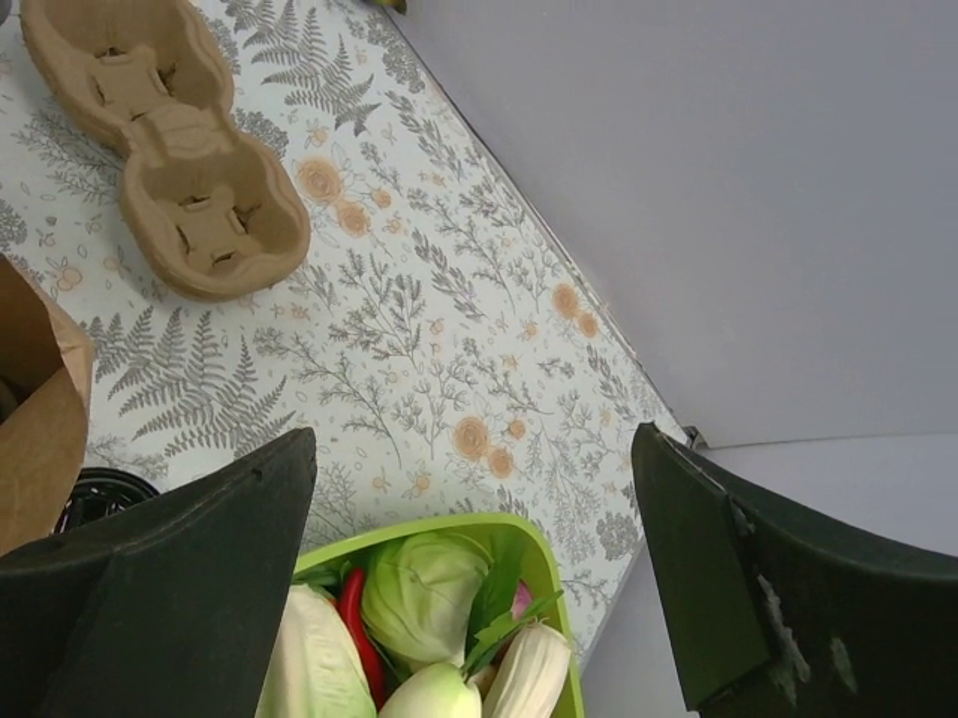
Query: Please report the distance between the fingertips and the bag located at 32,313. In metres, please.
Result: about 0.103 metres
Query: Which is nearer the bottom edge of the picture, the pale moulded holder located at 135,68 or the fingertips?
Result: the fingertips
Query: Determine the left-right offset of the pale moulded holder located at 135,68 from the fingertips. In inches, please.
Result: 9.3 inches left
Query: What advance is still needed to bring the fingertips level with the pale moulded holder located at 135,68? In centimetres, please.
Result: about 33.2 centimetres
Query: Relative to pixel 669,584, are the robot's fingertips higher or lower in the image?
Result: higher
